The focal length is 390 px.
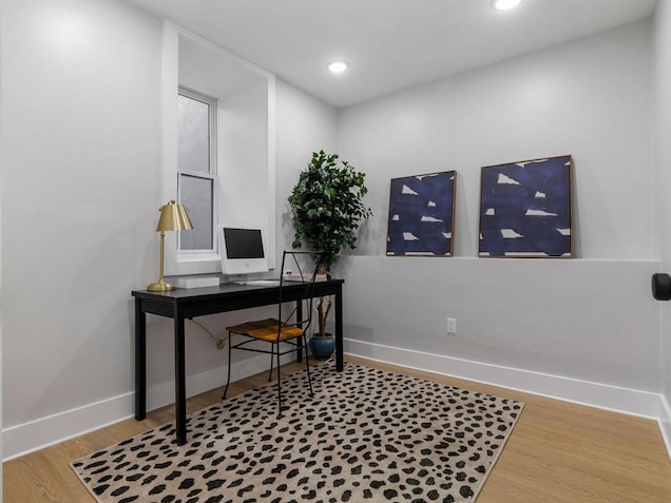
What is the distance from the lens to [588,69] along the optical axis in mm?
2666

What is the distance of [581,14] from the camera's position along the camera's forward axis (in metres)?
2.43

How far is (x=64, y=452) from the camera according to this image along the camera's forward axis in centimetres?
195

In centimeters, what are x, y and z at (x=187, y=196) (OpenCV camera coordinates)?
(-121, -45, 318)

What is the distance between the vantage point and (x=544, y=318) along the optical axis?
269 cm

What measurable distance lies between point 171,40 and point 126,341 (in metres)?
1.93

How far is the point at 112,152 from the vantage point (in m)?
2.27

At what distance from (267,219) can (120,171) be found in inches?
45.8

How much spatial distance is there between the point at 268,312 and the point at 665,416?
267 cm

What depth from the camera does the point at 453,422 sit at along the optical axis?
225 cm

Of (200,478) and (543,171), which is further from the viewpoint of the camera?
(543,171)

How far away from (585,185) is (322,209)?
1921 mm

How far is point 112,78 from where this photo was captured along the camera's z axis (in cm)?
228

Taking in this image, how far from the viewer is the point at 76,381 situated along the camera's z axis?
7.01 ft

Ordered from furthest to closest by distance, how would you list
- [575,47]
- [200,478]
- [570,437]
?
[575,47]
[570,437]
[200,478]

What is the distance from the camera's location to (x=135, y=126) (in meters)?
2.38

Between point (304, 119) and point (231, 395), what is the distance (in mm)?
2445

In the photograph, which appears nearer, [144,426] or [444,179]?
[144,426]

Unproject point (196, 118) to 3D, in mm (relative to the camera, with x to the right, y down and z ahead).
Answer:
(-1192, -1142, 3344)

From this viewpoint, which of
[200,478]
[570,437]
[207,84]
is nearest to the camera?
[200,478]

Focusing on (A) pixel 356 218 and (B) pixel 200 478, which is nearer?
(B) pixel 200 478

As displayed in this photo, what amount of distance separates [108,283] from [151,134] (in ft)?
3.14

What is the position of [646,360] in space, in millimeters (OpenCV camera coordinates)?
(1886, 660, 2360)
